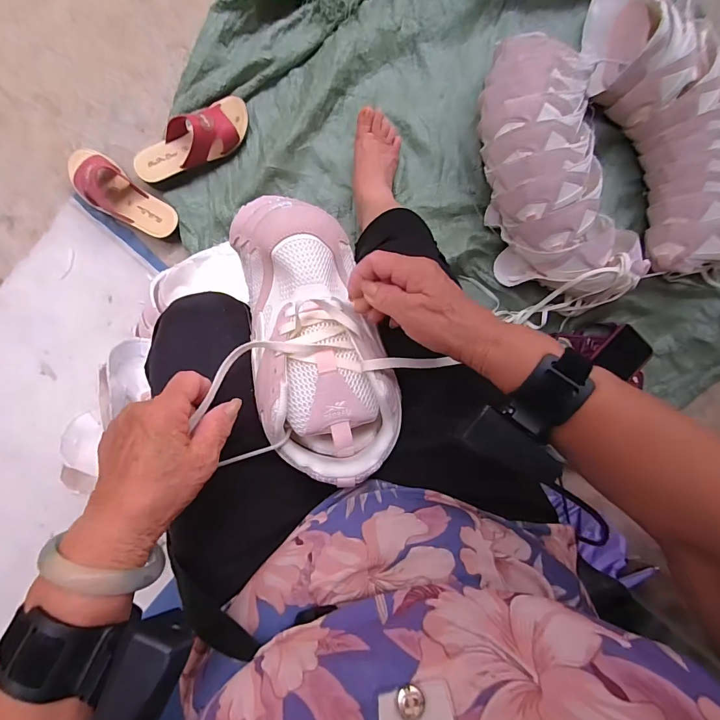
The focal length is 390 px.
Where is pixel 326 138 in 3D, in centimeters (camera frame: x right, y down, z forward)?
(-6.3, -42.1, 73.7)

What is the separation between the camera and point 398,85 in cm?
74.1

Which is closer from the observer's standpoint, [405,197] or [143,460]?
[143,460]

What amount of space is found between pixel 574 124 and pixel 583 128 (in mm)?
58

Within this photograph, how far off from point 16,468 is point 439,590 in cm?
86.5

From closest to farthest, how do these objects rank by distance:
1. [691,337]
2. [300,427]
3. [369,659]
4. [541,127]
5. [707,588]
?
[369,659], [707,588], [300,427], [541,127], [691,337]

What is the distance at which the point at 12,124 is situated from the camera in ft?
2.40

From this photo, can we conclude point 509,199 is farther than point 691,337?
No

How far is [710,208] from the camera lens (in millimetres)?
643

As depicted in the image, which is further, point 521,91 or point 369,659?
point 521,91

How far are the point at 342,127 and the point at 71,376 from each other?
69.8cm

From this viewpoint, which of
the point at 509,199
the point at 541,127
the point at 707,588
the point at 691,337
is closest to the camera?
the point at 707,588

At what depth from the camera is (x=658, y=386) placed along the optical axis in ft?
2.54

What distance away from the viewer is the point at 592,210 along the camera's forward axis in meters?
0.63

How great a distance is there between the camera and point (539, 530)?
34.1cm

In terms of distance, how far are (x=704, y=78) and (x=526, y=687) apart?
0.90 m

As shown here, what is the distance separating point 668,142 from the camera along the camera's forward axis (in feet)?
2.19

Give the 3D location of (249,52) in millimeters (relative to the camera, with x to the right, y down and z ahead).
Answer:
(-200, -559, 707)

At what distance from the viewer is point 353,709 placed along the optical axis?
0.18 metres

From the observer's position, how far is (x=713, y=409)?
774 millimetres

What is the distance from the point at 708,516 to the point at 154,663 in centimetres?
31.4

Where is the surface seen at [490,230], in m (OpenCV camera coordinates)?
(0.244, -0.241, 0.724)

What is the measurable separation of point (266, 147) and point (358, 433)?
60.0 centimetres
